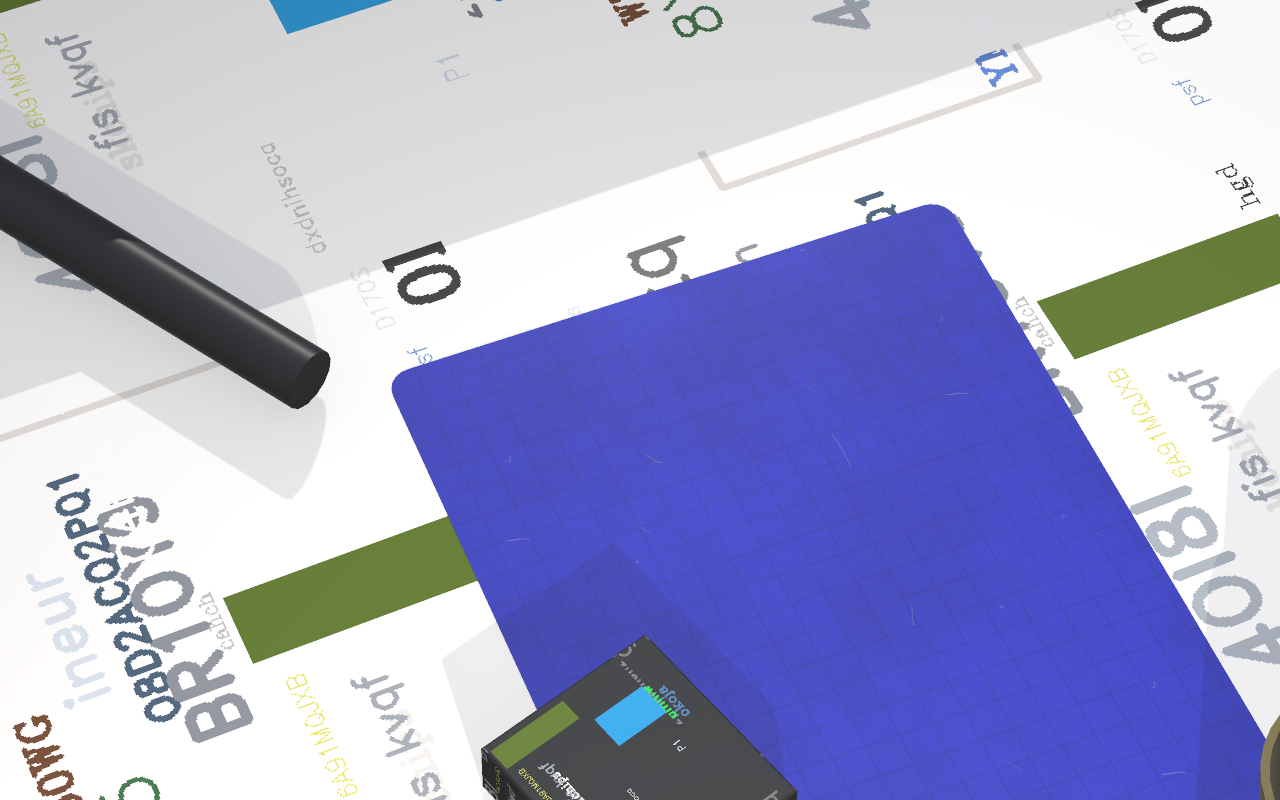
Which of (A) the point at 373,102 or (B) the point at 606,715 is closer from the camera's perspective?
(B) the point at 606,715

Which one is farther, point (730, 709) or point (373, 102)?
point (373, 102)

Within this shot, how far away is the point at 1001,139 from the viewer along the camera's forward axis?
4.670ft

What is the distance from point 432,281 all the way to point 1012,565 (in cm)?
25.4

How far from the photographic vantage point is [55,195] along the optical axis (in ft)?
4.490

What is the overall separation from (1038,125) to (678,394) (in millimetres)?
200

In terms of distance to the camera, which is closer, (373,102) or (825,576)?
(825,576)

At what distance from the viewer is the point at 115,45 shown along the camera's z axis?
56.96 inches

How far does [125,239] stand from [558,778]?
0.292 meters

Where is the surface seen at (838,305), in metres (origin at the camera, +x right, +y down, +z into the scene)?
(0.077, -0.037, 1.372)

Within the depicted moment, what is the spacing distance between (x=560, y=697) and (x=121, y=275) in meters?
0.255

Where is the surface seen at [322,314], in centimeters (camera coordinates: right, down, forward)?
(-12.3, -3.3, 136.7)

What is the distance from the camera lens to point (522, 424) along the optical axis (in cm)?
133.7

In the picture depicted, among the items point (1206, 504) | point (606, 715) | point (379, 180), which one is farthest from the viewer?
point (379, 180)

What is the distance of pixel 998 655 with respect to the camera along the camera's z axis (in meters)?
1.279

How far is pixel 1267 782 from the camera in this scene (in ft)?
3.777

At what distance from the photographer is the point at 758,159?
1416mm

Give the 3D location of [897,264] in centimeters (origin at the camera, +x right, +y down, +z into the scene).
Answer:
(10.1, -5.3, 138.5)

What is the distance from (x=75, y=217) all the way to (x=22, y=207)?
0.022 m

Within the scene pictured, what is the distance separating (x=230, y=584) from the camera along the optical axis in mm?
1293

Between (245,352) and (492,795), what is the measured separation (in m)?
0.204

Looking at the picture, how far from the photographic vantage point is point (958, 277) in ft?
4.531

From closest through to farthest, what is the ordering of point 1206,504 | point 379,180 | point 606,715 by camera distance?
1. point 606,715
2. point 1206,504
3. point 379,180
